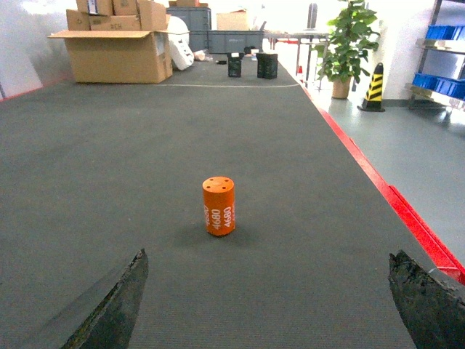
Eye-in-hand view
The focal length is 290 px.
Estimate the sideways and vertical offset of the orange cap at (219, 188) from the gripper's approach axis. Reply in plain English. In the gripper's own frame, pointing the fingers straight at the orange cap at (219, 188) calls for a shift of 3.7 cm to the left and 13.9 cm down.
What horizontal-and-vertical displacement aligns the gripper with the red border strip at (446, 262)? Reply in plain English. Move 27.1 cm to the right and 21.8 cm down.
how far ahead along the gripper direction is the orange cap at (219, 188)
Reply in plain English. Roughly 26.6 cm.
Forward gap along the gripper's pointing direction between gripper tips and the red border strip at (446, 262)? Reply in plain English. Around 21.1 cm forward.
